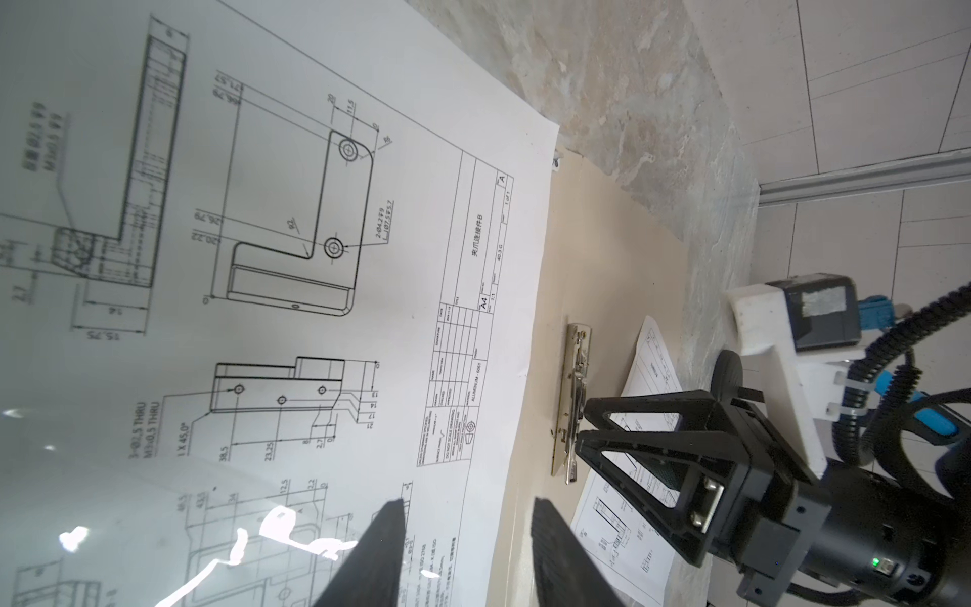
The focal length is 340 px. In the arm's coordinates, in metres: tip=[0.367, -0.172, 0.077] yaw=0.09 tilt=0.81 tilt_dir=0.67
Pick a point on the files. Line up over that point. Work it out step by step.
Files: at (263, 263)
Where the gripper would land: (365, 445)
Error right in the image ≈ -0.035 m
Error up in the image ≈ 0.068 m
Image right, in the arm's axes = (cos(yaw), sin(yaw)) = (cos(0.09), sin(0.09)) = (0.996, 0.090)
Image up, in the arm's axes = (-sin(yaw), cos(yaw)) = (-0.090, 0.996)
Move = error right * image right + error up * image up = -0.035 * (0.996, 0.090) + 0.068 * (-0.090, 0.996) = (-0.041, 0.065) m
New position = tip + move = (0.367, -0.172) + (-0.041, 0.065) = (0.326, -0.107) m
Length of the move = sqrt((-0.041)^2 + 0.065^2) = 0.077 m
Lined up before the move (within 0.02 m)? 0.077 >= 0.02, so no
